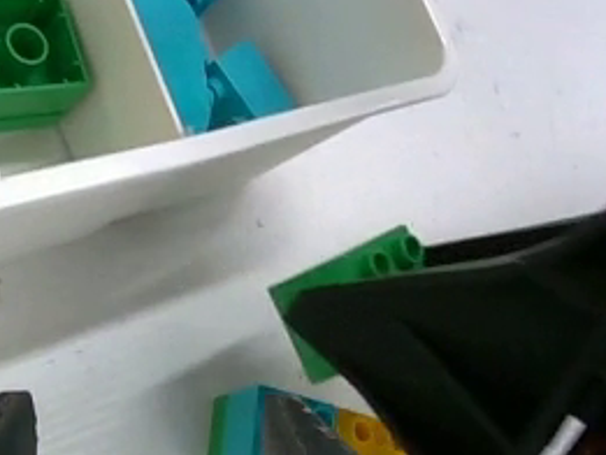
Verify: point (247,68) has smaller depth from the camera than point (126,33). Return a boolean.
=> False
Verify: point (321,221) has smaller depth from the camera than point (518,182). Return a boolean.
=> True
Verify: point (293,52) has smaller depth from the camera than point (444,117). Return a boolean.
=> True
